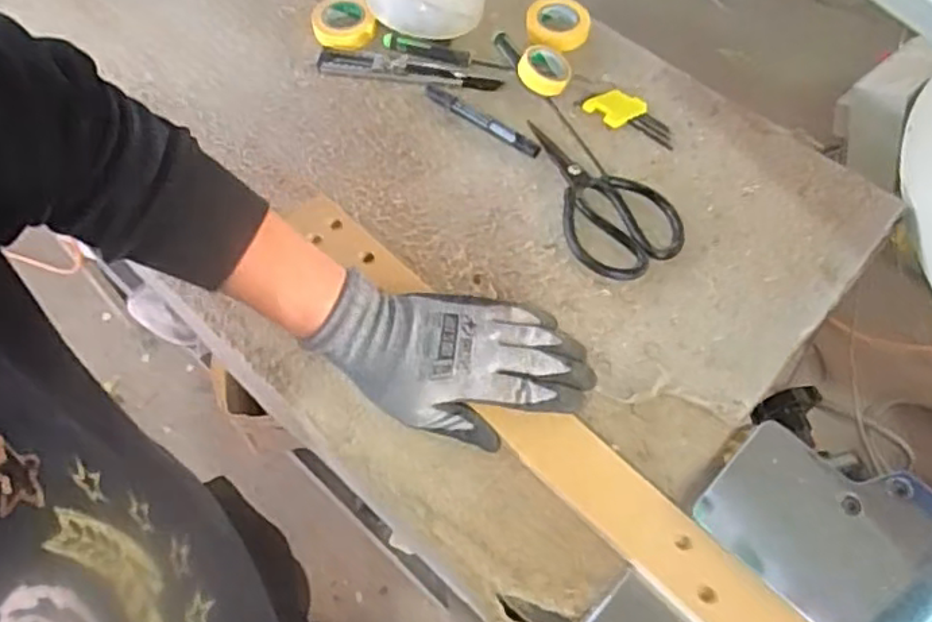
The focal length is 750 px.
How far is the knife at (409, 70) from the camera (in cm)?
75.0
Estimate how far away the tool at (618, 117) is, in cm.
73.3
